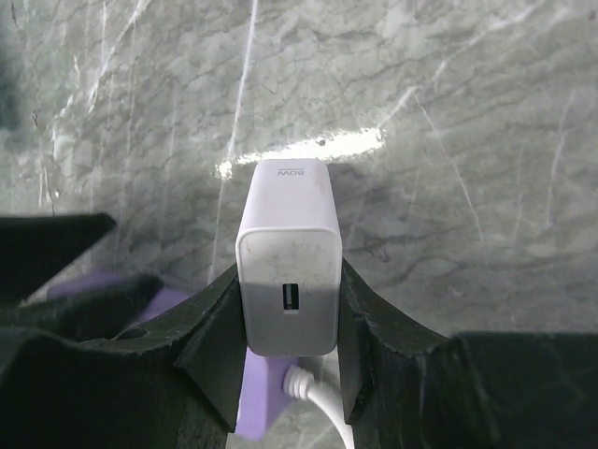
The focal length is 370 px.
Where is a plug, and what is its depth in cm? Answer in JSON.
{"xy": [290, 245], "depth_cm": 10.9}
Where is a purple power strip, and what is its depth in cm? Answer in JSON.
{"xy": [263, 401], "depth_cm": 16.6}
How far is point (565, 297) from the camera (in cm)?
13.9
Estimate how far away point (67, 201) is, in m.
0.253
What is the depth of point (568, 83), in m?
0.130
